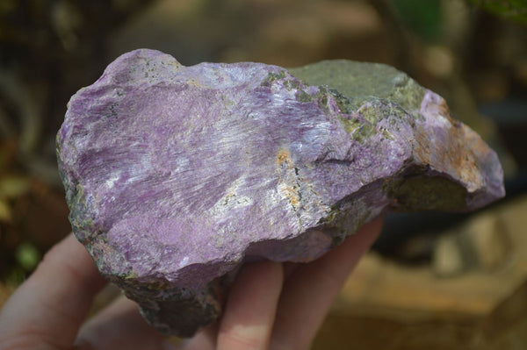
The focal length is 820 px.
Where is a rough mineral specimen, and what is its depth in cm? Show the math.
Position in the image: (250, 169)
Edge pixels: (68, 194), (479, 138)
Span in the image = sqrt((479 - 68)^2 + (194 - 138)^2) = 415 px
Real span: about 13.0 cm
Distance from the camera = focal length * real span / span in the image = 820 * 13.0 / 415 = 25.7 cm
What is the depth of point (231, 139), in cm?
25.6
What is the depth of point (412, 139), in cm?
26.1
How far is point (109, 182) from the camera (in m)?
0.25
